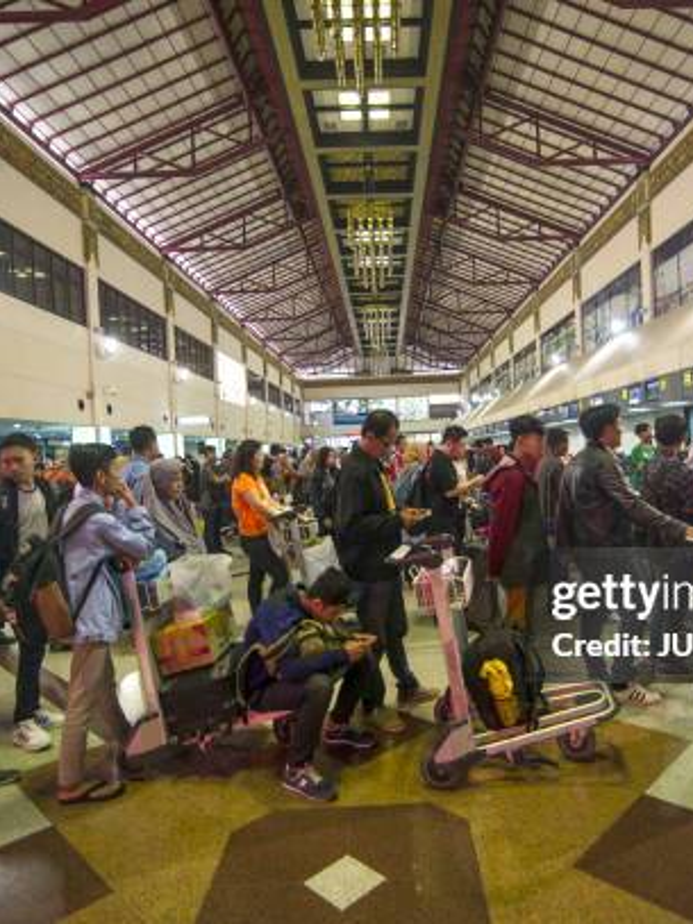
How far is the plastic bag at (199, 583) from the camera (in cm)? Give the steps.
Opposite edges: (167, 580), (232, 580)
Physical span ≈ 34.8 cm
Span in the image = 232 - 167 = 65 px
Focal length ≈ 630 px
Distance = focal length * physical span / span in the image = 630 * 34.8 / 65 = 337.3 cm
